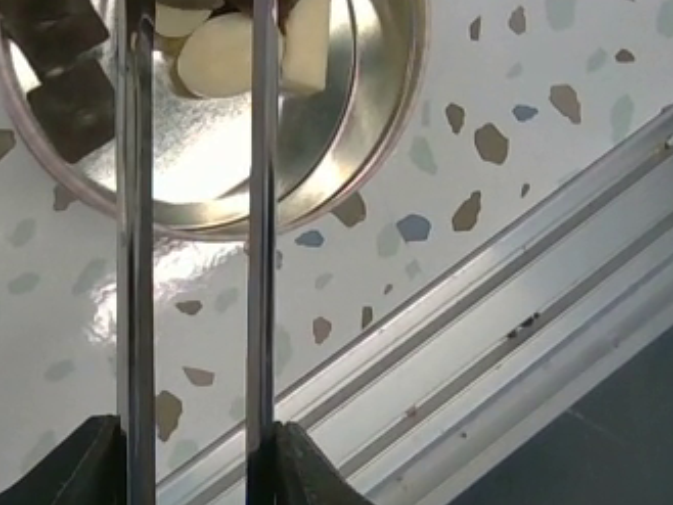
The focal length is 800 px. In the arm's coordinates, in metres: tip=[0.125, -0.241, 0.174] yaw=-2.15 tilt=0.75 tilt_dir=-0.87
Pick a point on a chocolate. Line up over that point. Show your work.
Chocolate: at (50, 19)
Where the gripper would land: (99, 311)
Error right in the picture ≈ -0.018 m
Error up in the picture ≈ 0.099 m
Picture right, in the arm's axes = (cos(yaw), sin(yaw)) = (cos(-2.15), sin(-2.15)) = (-0.547, -0.837)
Picture up, in the arm's axes = (-sin(yaw), cos(yaw)) = (0.837, -0.547)
Move = error right · picture right + error up · picture up = -0.018 · (-0.547, -0.837) + 0.099 · (0.837, -0.547) = (0.093, -0.039) m
Target = tip + move = (0.125, -0.241) + (0.093, -0.039) = (0.218, -0.280) m
Distance to move = √(0.093² + (-0.039)²) = 0.101 m
Lined up to begin with (within 0.02 m)? 0.101 ≥ 0.02, so no
